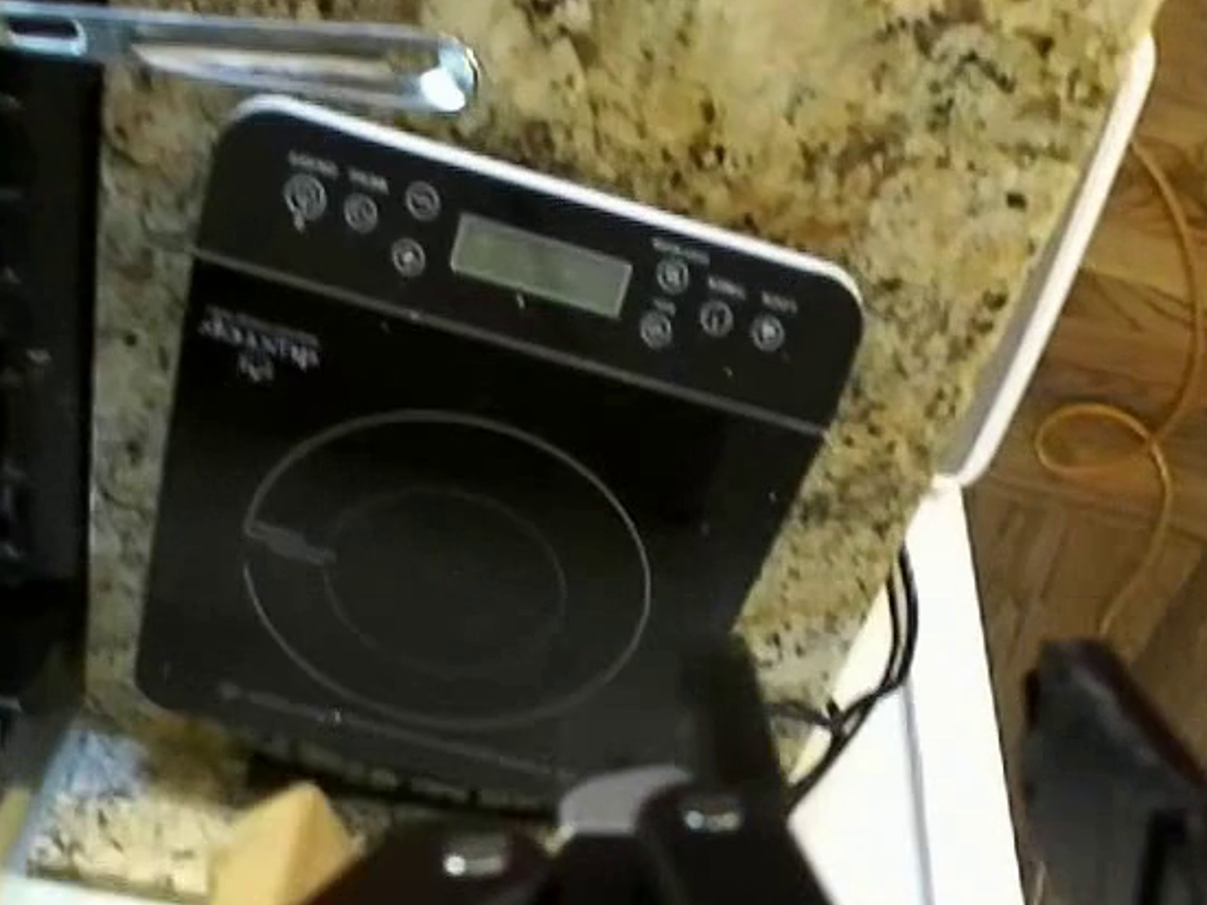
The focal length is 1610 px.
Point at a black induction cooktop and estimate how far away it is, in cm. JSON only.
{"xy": [511, 377], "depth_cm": 72.9}
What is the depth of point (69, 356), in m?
0.80
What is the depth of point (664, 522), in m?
0.78
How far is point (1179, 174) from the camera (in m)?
1.71
